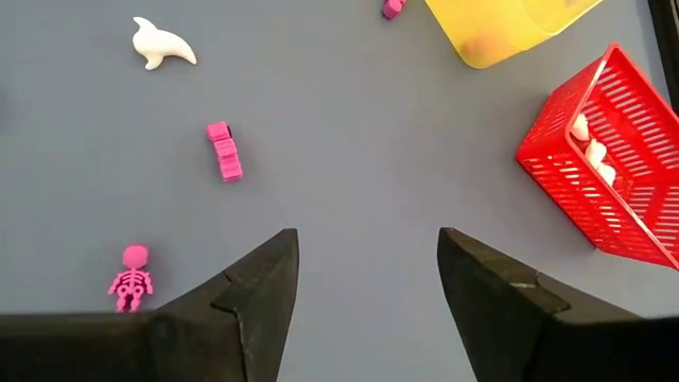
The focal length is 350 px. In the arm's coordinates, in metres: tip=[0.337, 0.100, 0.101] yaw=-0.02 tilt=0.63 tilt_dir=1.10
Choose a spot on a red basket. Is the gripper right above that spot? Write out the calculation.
Red basket: pixel (623, 213)
Spot straight below the gripper: (302, 254)
Gap right in the picture ≈ 0.226 m
Gap up in the picture ≈ 0.030 m
Picture right, in the arm's axes = (cos(yaw), sin(yaw)) = (cos(-0.02), sin(-0.02)) = (1.000, -0.020)
Picture up, in the arm's axes = (-sin(yaw), cos(yaw)) = (0.020, 1.000)
Move = gap right × picture right + gap up × picture up = 0.226 × (1.000, -0.020) + 0.030 × (0.020, 1.000) = (0.227, 0.025) m
Goal = tip + move = (0.337, 0.100) + (0.227, 0.025) = (0.564, 0.125) m
Length of the move = √(0.227² + 0.025²) = 0.228 m
Lined up (within 0.02 m)? 0.228 ≥ 0.02, so no
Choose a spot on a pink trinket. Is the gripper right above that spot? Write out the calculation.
Pink trinket: pixel (220, 138)
Spot straight below the gripper: (302, 254)
Gap right in the picture ≈ -0.051 m
Gap up in the picture ≈ 0.063 m
Picture right, in the arm's axes = (cos(yaw), sin(yaw)) = (cos(-0.02), sin(-0.02)) = (1.000, -0.020)
Picture up, in the arm's axes = (-sin(yaw), cos(yaw)) = (0.020, 1.000)
Move = gap right × picture right + gap up × picture up = -0.051 × (1.000, -0.020) + 0.063 × (0.020, 1.000) = (-0.050, 0.064) m
Goal = tip + move = (0.337, 0.100) + (-0.050, 0.064) = (0.287, 0.164) m
Length of the move = √((-0.050)² + 0.064²) = 0.081 m
Lined up (within 0.02 m)? 0.081 ≥ 0.02, so no
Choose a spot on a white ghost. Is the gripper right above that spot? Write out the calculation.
White ghost: pixel (156, 42)
Spot straight below the gripper: (302, 254)
Gap right in the picture ≈ -0.088 m
Gap up in the picture ≈ 0.113 m
Picture right, in the arm's axes = (cos(yaw), sin(yaw)) = (cos(-0.02), sin(-0.02)) = (1.000, -0.020)
Picture up, in the arm's axes = (-sin(yaw), cos(yaw)) = (0.020, 1.000)
Move = gap right × picture right + gap up × picture up = -0.088 × (1.000, -0.020) + 0.113 × (0.020, 1.000) = (-0.086, 0.115) m
Goal = tip + move = (0.337, 0.100) + (-0.086, 0.115) = (0.251, 0.215) m
Length of the move = √((-0.086)² + 0.115²) = 0.144 m
Lined up (within 0.02 m)? 0.144 ≥ 0.02, so no
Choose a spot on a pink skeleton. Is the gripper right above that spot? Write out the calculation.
Pink skeleton: pixel (131, 284)
Spot straight below the gripper: (302, 254)
Gap right in the picture ≈ -0.087 m
Gap up in the picture ≈ -0.016 m
Picture right, in the arm's axes = (cos(yaw), sin(yaw)) = (cos(-0.02), sin(-0.02)) = (1.000, -0.020)
Picture up, in the arm's axes = (-sin(yaw), cos(yaw)) = (0.020, 1.000)
Move = gap right × picture right + gap up × picture up = -0.087 × (1.000, -0.020) + (-0.016) × (0.020, 1.000) = (-0.087, -0.014) m
Goal = tip + move = (0.337, 0.100) + (-0.087, -0.014) = (0.250, 0.086) m
Length of the move = √((-0.087)² + (-0.014)²) = 0.088 m
Lined up (within 0.02 m)? 0.088 ≥ 0.02, so no
